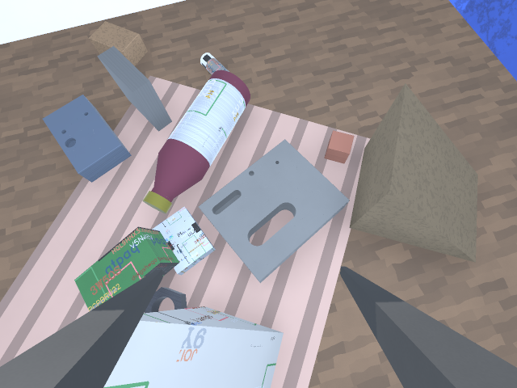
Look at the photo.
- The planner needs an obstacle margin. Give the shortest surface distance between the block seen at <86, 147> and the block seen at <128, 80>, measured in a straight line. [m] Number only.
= 0.045
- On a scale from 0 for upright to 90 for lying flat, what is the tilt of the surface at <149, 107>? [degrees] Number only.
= 1
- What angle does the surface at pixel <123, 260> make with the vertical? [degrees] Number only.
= 78
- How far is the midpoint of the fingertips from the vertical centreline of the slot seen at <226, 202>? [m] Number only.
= 0.098
